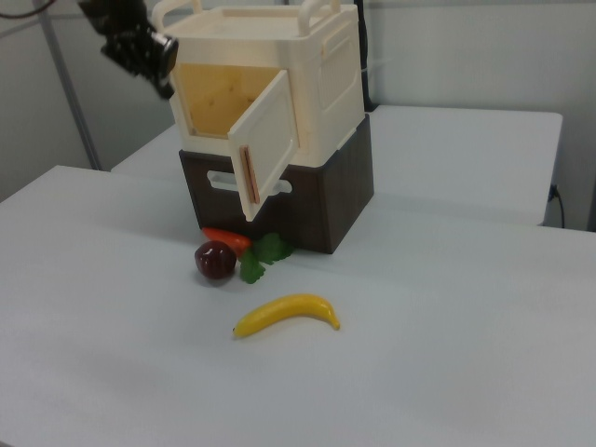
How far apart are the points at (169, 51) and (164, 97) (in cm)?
9.8
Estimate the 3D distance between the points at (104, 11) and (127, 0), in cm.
3.1
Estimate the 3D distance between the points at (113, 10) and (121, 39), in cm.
6.6
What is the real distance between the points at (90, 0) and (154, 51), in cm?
9.7
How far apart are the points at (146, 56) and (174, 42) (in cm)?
4.8
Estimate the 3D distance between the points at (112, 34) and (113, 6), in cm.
3.8
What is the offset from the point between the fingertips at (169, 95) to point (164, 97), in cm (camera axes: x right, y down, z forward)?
-0.4, 0.5, -1.1
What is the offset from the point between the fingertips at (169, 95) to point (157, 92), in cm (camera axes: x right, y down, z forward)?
-1.3, -0.1, -1.4
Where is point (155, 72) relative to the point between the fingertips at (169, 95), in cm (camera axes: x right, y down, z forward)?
-0.8, -2.1, -5.1
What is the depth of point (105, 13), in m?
0.697
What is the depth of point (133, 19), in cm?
71.5
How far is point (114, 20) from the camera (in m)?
0.705
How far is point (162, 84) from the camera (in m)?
0.810
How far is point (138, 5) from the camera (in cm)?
71.6
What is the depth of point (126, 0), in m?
0.700
